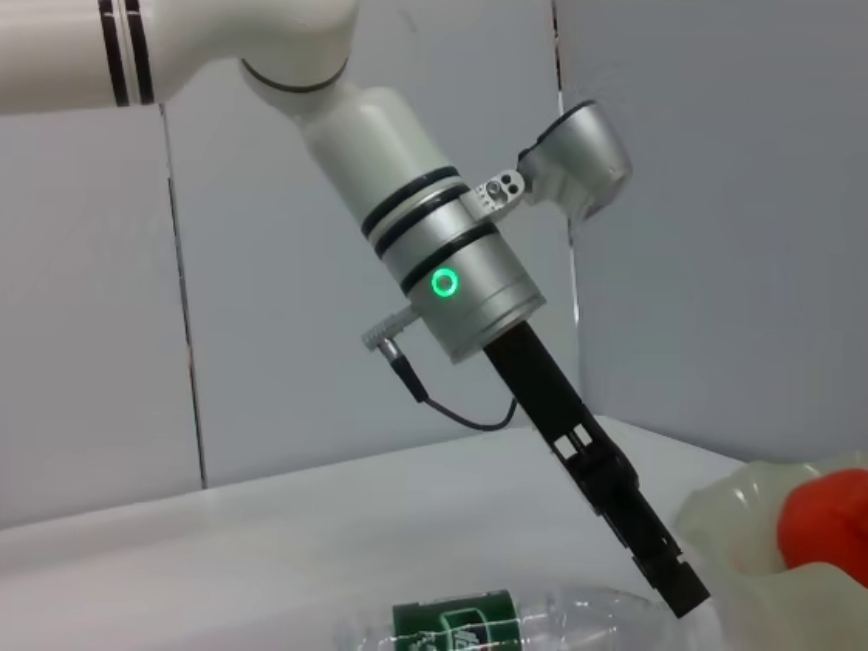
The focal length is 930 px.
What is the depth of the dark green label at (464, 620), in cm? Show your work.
True size ≈ 5.5 cm
Edges: (393, 620), (517, 620)
Size in pixels = 517 - 393 = 124 px
Depth = focal length × true size / size in pixels = 930 × 5.5 / 124 = 41.2 cm
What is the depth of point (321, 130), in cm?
44.6
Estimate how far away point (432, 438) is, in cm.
96.5
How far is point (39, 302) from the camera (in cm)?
81.9
